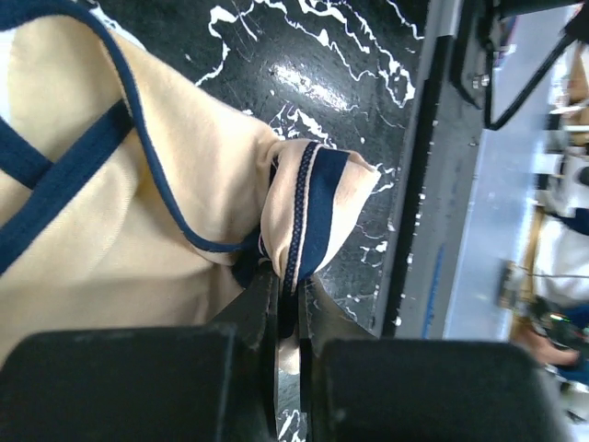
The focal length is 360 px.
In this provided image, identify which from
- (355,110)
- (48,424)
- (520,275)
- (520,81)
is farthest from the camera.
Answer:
(520,275)

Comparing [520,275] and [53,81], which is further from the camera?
[520,275]

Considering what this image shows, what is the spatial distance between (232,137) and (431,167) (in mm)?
211

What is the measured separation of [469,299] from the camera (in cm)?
43.6

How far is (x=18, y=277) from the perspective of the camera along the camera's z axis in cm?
8.4

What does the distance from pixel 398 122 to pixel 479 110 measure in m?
0.15

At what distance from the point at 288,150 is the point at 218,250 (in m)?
0.04

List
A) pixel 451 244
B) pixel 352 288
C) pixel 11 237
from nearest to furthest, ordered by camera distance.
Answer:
pixel 11 237
pixel 352 288
pixel 451 244

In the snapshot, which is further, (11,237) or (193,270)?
(193,270)

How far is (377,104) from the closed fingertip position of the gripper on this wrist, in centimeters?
11.9

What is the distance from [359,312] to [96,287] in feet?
0.24

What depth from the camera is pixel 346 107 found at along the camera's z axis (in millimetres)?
187

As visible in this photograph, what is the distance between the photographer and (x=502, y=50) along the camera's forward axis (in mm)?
362

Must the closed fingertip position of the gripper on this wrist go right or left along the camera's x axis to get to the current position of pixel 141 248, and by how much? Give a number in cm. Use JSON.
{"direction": "left", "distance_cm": 4.4}

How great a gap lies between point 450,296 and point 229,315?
333mm

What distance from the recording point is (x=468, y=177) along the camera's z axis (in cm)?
34.7

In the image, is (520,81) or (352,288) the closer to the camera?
(352,288)

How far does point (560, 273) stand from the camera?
933mm

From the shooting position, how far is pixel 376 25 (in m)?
0.20

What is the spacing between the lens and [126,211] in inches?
3.88

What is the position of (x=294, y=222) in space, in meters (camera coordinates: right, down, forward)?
(-0.001, -0.001, 0.113)

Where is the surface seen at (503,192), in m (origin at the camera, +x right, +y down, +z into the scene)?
(0.284, -0.043, 0.485)

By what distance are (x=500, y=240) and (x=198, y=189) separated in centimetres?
52.1

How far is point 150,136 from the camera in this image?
10.0cm

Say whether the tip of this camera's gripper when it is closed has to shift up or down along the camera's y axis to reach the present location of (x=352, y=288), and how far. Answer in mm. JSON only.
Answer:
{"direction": "down", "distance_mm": 21}

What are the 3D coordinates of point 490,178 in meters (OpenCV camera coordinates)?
(0.227, -0.054, 0.417)

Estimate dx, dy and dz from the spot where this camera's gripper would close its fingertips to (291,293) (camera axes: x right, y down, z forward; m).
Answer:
(0.000, 0.003, -0.033)
